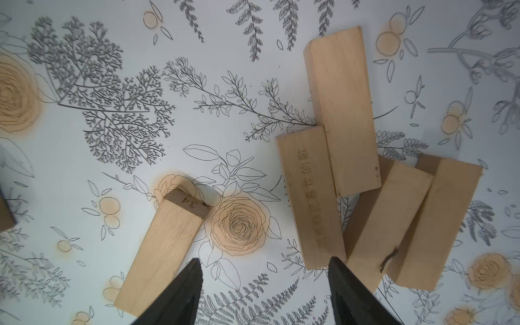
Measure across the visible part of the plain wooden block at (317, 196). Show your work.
Physical span ≈ 2.6 cm
Edge pixels: (290, 202), (334, 193)
Span in the image = √((334 − 290)² + (202 − 193)²) = 45 px
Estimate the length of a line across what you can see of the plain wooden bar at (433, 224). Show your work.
Physical span ≈ 7.6 cm
Edge pixels: (416, 288), (451, 159)
Span in the image = √((451 − 416)² + (288 − 159)²) = 134 px
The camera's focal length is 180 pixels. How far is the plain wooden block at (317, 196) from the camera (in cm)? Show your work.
Depth = focal length × physical span / span in the image = 180 × 2.6 / 45 = 10.4 cm
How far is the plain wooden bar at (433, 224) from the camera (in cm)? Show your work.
Depth = focal length × physical span / span in the image = 180 × 7.6 / 134 = 10.2 cm
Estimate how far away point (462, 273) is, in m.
0.129
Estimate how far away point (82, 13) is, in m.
0.096
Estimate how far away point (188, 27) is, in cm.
9.8
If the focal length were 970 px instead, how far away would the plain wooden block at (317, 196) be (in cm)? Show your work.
Depth = focal length × physical span / span in the image = 970 × 2.6 / 45 = 56.0 cm
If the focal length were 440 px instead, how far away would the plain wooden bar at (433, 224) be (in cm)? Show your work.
Depth = focal length × physical span / span in the image = 440 × 7.6 / 134 = 25.0 cm
